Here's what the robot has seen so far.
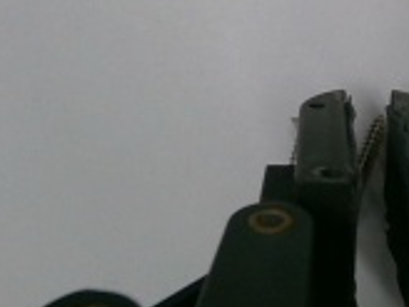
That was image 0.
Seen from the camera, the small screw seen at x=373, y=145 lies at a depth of 0.092 metres.
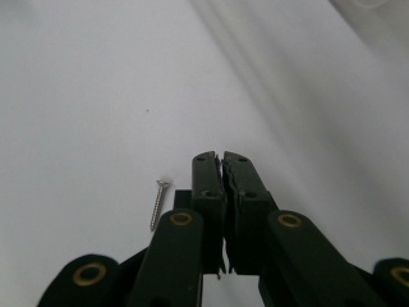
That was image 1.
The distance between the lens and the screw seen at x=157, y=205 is 0.134 metres.
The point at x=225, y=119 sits 0.142 metres from the camera.
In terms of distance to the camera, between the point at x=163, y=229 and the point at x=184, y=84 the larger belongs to the point at x=184, y=84.
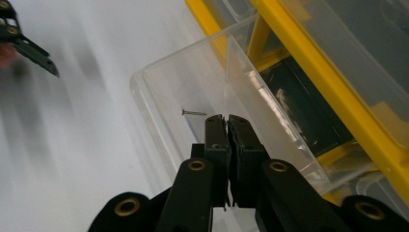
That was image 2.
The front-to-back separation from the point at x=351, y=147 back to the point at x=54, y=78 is 0.069 metres.
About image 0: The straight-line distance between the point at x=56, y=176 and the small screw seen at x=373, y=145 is 0.073 metres.
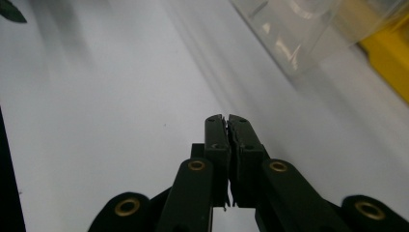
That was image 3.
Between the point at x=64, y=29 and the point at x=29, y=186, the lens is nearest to the point at x=29, y=186.
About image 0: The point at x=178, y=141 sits 0.123 metres from the camera.
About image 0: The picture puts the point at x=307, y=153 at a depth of 0.078 metres.
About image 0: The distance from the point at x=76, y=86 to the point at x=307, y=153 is 0.071 metres.
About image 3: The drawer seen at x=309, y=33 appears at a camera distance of 0.196 metres.
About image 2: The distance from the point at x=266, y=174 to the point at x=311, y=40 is 0.092 metres.
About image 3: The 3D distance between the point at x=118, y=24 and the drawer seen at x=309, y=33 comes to 0.191 metres.
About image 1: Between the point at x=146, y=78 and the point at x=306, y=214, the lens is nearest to the point at x=306, y=214.
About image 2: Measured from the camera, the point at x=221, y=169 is 0.078 metres away.
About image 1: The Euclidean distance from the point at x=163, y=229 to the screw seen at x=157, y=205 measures 0.069 metres.
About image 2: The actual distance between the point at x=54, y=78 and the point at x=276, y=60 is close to 0.265 metres.
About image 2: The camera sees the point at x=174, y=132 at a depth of 0.230 metres.
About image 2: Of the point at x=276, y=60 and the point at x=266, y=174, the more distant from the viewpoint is the point at x=276, y=60.
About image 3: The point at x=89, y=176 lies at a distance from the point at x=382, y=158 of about 0.234 metres.
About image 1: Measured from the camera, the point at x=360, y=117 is 0.137 metres away.
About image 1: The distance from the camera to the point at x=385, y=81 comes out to 0.140 metres.
